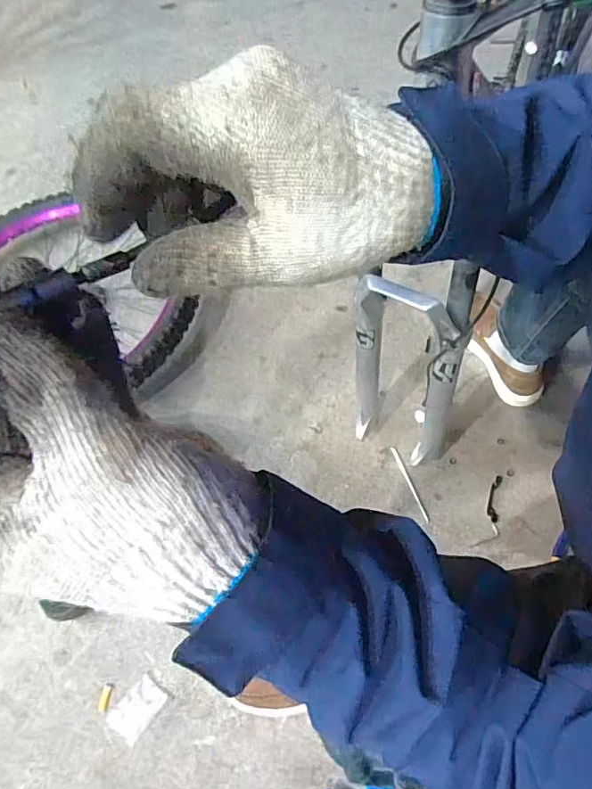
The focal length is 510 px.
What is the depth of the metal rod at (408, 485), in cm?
96.6
